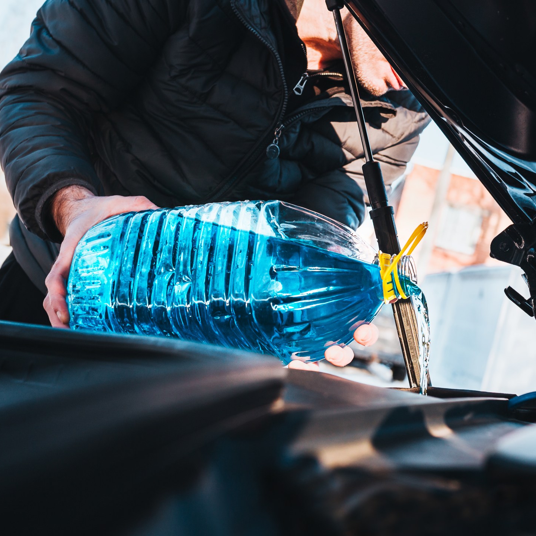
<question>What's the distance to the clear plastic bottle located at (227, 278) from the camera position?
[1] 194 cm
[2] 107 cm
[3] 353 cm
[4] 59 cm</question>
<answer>[4]</answer>
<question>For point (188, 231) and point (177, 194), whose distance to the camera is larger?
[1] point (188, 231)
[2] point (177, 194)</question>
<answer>[2]</answer>
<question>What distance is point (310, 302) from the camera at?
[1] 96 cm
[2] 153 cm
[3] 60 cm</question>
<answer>[3]</answer>
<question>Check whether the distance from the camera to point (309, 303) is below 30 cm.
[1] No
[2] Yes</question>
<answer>[1]</answer>
